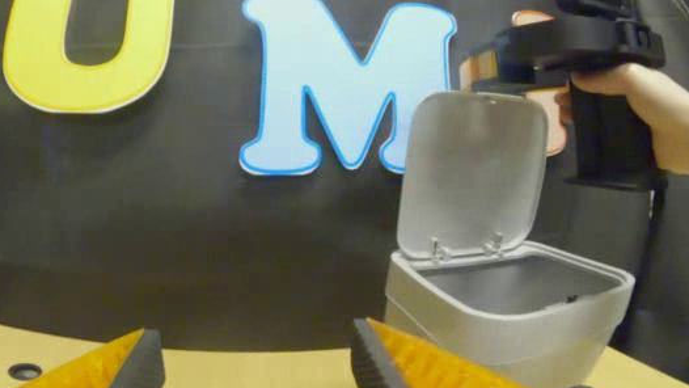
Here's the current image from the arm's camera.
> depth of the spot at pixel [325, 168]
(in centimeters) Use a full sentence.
From where the picture was taken, the spot at pixel [325, 168] is about 74.5 cm away.
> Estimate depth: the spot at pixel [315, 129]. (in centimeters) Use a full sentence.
The spot at pixel [315, 129] has a depth from the camera of 72.7 cm.
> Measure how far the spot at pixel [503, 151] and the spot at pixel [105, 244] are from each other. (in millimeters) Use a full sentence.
Taking depth into account, the spot at pixel [503, 151] and the spot at pixel [105, 244] are 672 mm apart.
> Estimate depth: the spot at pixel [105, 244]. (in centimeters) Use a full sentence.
In this image, the depth of the spot at pixel [105, 244] is roughly 65.9 cm.
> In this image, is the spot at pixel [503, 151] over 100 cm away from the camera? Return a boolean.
false
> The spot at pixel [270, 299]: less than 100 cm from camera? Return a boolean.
true
